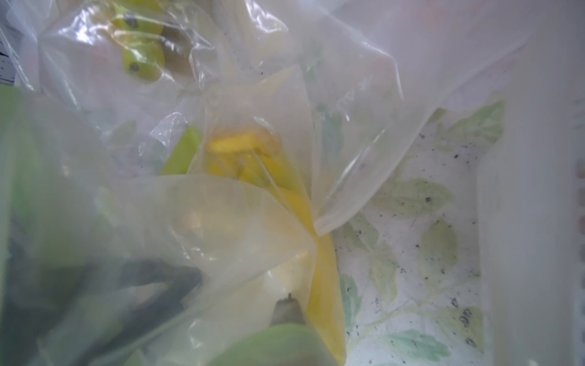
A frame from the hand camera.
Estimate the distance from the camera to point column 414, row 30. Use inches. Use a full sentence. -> The estimated depth of point column 414, row 30 from the camera is 5.9 inches.
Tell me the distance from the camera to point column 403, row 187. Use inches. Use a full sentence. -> Point column 403, row 187 has a depth from the camera of 6.2 inches.
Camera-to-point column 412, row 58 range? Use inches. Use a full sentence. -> Point column 412, row 58 has a depth from the camera of 5.9 inches.
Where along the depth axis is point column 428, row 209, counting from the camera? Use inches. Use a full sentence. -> The picture puts point column 428, row 209 at a depth of 6.0 inches.
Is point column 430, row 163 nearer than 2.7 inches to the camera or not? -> nope
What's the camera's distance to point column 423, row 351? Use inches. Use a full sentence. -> From where the picture was taken, point column 423, row 351 is about 6.3 inches away.
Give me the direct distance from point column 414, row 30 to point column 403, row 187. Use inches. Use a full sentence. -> Taking depth into account, point column 414, row 30 and point column 403, row 187 are 4.2 inches apart.
